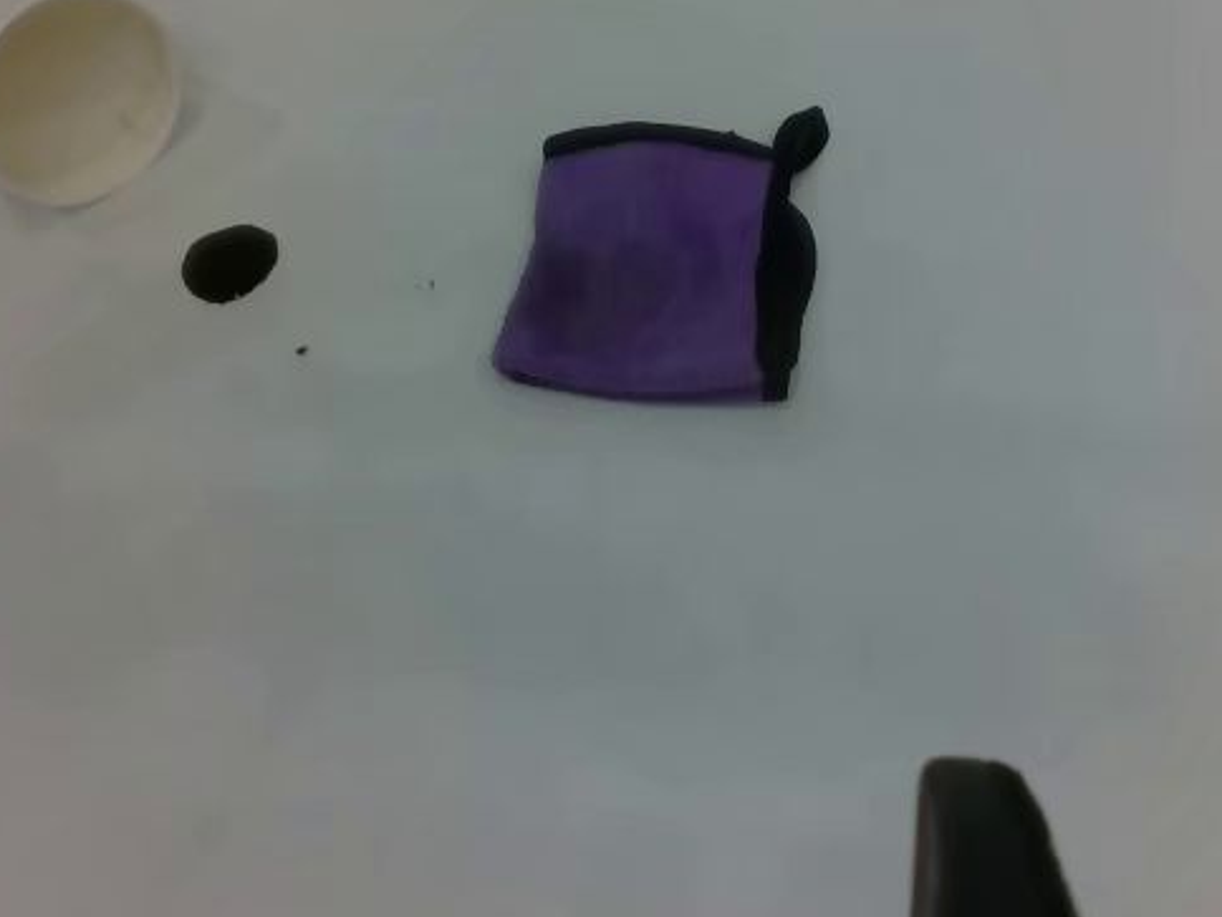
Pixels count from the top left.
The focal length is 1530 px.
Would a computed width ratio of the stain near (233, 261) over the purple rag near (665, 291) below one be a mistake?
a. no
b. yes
a
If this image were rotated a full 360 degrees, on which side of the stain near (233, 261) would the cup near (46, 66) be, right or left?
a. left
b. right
a
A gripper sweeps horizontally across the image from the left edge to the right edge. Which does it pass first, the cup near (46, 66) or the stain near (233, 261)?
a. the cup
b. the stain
a
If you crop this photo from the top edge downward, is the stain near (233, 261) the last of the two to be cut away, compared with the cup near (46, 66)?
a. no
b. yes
b
